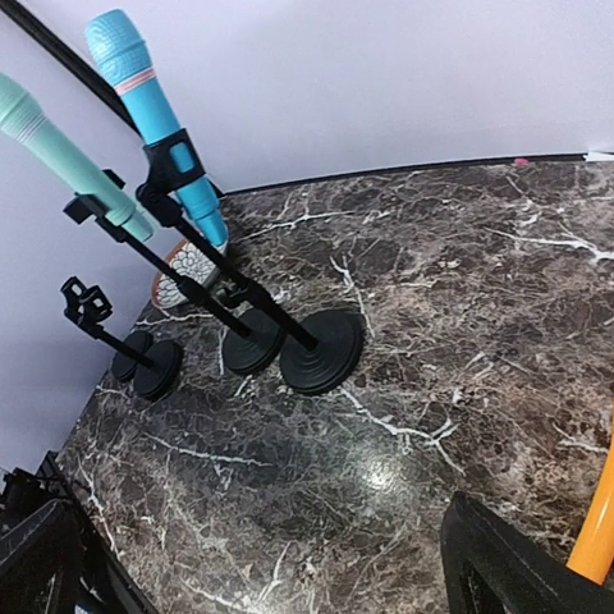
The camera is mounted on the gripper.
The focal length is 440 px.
Q1. Would tapping the teal microphone at [7, 102] from the left move it closer to the middle of the image?
A1. Yes

Q2. Which word wrongly describes where the orange microphone at [589, 562] is relative to the teal microphone at [7, 102], right or left?
A2. Left

Q3. In a 1x2 grid whose cells are indexed by increasing x, which cell contains the orange microphone at [589, 562], column 1 or column 0?
A3. Column 1

